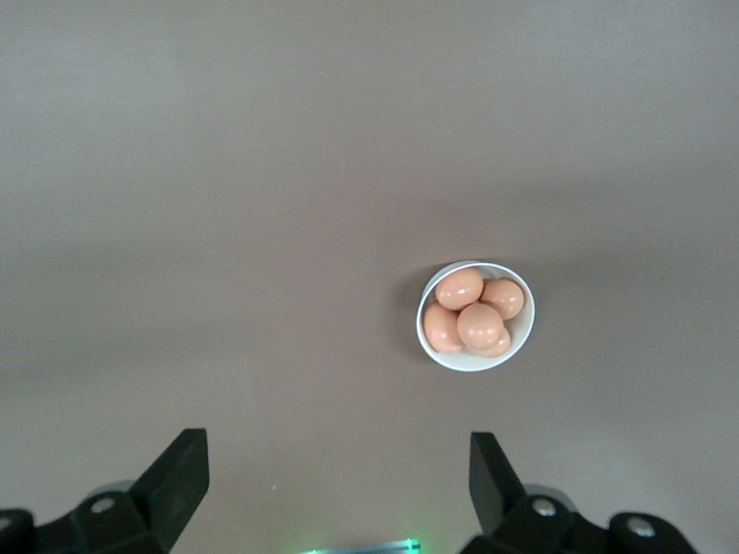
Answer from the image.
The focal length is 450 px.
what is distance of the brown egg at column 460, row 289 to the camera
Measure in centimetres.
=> 43.8 cm
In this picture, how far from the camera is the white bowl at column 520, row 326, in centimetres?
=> 46.4 cm
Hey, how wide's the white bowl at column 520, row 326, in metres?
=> 0.120 m
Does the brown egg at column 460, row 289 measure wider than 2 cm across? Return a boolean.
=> True
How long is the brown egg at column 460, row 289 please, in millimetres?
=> 51 mm
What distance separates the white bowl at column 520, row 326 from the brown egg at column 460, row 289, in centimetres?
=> 8.3 cm
